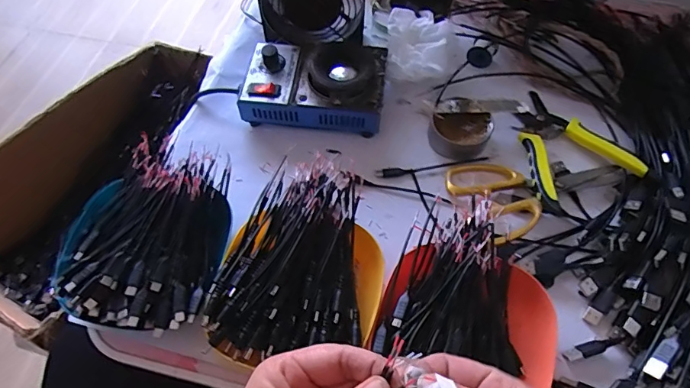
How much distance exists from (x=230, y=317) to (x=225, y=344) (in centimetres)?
2.0

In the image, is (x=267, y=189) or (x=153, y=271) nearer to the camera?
(x=153, y=271)

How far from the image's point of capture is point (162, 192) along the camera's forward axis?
1.362ft

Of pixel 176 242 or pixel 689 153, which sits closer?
pixel 176 242

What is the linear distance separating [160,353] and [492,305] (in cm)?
27.8

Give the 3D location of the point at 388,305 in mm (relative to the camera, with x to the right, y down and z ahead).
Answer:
(35, 91, 373)

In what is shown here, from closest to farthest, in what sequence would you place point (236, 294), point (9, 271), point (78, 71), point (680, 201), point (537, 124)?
point (236, 294) < point (680, 201) < point (537, 124) < point (9, 271) < point (78, 71)

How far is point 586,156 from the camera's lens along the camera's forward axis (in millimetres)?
477

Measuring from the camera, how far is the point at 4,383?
2.770ft

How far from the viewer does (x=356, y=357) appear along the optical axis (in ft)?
0.81

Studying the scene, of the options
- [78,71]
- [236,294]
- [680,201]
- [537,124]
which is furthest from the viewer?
[78,71]

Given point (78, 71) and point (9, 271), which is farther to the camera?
point (78, 71)

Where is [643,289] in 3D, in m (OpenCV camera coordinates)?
(0.250, 0.080, 0.384)

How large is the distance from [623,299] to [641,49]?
1.026 ft

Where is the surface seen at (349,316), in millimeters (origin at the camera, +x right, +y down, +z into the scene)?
(3, 98, 366)

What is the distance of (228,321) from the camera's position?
35.7 centimetres

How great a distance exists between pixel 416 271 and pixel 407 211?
0.265 ft

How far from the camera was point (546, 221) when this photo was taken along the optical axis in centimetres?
43.9

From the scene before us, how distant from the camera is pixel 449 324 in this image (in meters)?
0.35

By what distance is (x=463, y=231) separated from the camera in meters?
0.39

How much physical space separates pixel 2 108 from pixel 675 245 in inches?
55.19

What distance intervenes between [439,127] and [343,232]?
6.81 inches

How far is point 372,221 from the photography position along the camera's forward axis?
0.45 metres
